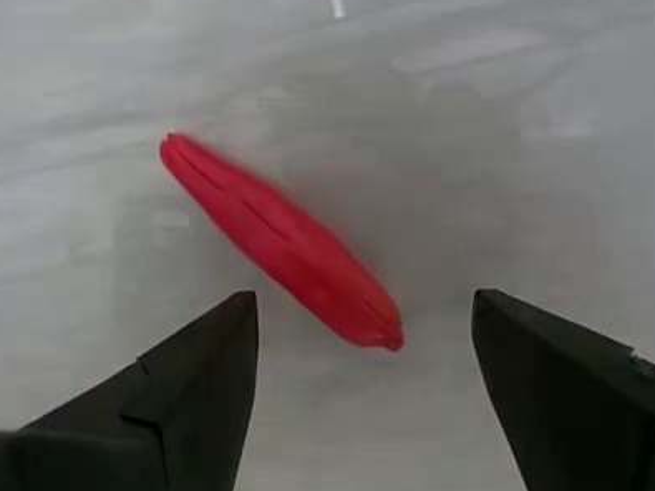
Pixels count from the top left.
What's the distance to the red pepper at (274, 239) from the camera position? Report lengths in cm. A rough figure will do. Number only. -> 10
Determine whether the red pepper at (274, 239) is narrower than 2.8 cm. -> Yep.
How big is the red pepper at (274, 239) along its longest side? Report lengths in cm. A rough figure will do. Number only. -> 6
